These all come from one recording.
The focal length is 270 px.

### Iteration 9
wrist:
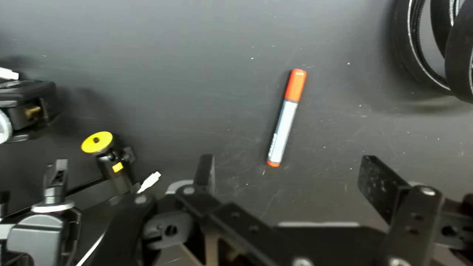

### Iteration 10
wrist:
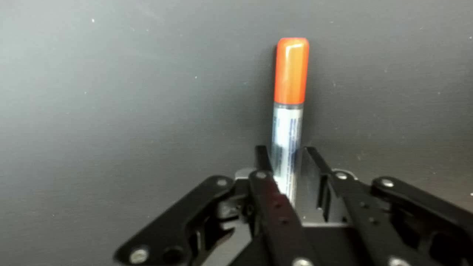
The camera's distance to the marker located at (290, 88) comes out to 15.7cm.
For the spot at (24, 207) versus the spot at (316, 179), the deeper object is the spot at (24, 207).
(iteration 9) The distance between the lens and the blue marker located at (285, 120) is 34.4cm.
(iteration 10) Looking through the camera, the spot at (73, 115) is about 18.2cm away.
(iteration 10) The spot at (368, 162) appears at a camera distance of 19.3cm.
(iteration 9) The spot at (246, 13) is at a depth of 31.0cm.
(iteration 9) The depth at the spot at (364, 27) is 32.4cm.
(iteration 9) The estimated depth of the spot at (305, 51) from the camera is 33.0cm.
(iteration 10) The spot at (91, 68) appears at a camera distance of 17.0cm.
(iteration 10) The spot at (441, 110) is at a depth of 17.9cm.
